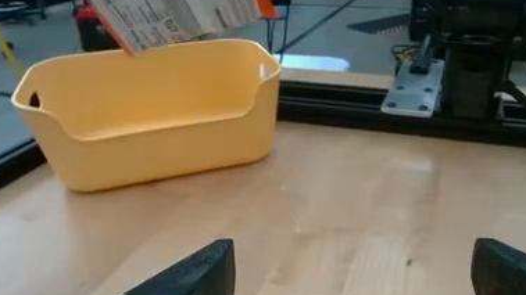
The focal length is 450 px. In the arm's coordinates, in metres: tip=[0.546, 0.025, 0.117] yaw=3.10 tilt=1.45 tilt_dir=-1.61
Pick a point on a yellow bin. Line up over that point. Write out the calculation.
Yellow bin: at (153, 115)
Where the gripper would land: below the image
Offset right in the image ≈ -0.174 m
Offset up in the image ≈ 0.340 m
Image right, in the arm's axes = (cos(yaw), sin(yaw)) = (cos(3.10), sin(3.10)) = (-0.999, 0.042)
Image up, in the arm's axes = (-sin(yaw), cos(yaw)) = (-0.042, -0.999)
Move = offset right × image right + offset up × image up = -0.174 × (-0.999, 0.042) + 0.340 × (-0.042, -0.999) = (0.160, -0.347) m
Target = tip + move = (0.546, 0.025) + (0.160, -0.347) = (0.706, -0.322) m
Distance to move = √(0.160² + (-0.347)²) = 0.382 m
Lined up before moving (within 0.02 m)? 0.382 ≥ 0.02, so no
